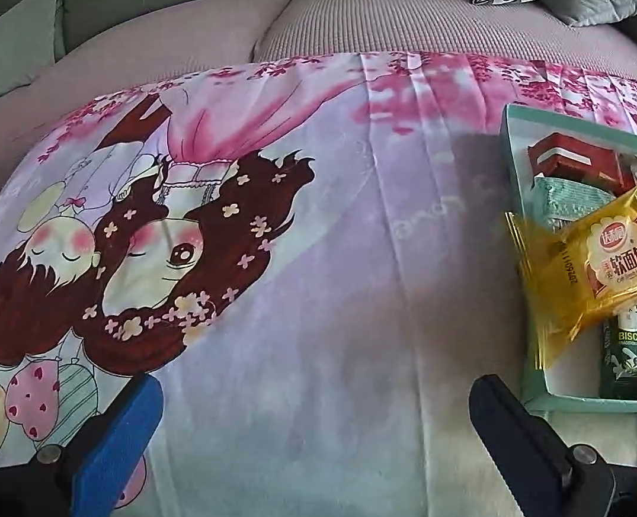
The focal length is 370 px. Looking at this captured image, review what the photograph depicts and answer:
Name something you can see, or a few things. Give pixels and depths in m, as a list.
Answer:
- cartoon-printed cloth [286, 311]: 0.205 m

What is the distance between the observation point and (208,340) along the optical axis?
200 mm

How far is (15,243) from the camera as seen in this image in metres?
0.267

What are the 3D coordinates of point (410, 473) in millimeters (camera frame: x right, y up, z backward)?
(43, -99, -144)

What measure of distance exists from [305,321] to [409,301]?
59mm

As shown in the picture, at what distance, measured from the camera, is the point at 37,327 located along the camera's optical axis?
0.706ft

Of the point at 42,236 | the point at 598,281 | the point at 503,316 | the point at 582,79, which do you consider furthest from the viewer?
the point at 582,79

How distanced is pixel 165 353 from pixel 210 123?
226 millimetres

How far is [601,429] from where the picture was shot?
0.133 m

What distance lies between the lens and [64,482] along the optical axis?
0.053m

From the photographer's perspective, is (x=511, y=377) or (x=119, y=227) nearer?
(x=511, y=377)

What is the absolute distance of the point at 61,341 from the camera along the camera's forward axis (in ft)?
0.686

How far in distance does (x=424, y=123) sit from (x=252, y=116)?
0.524 feet

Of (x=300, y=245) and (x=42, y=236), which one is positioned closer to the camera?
(x=300, y=245)

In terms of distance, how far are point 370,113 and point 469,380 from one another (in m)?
0.239

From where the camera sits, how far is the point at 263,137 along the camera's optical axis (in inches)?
12.00

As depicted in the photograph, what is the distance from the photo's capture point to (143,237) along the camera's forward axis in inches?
10.15

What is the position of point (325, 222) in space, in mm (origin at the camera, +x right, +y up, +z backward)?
(4, 24, -239)
